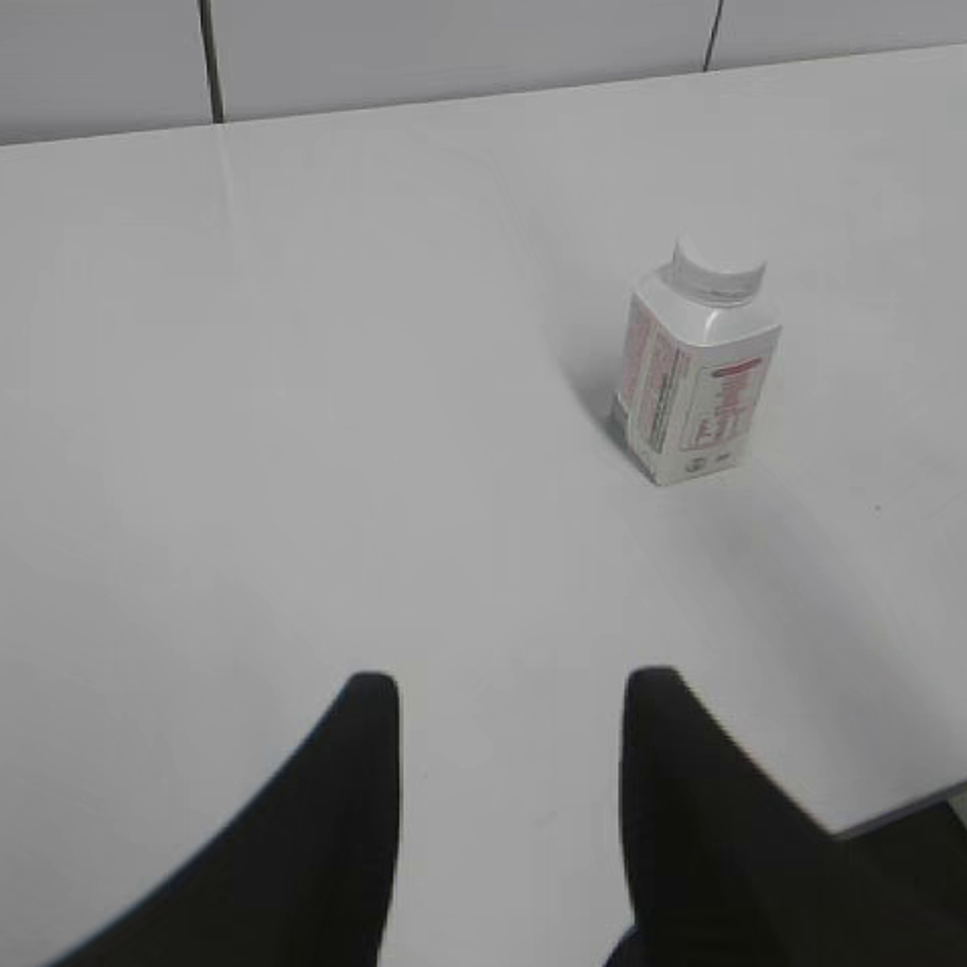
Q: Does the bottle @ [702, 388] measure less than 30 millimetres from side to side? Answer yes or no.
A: no
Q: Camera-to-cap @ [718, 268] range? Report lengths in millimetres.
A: 383 millimetres
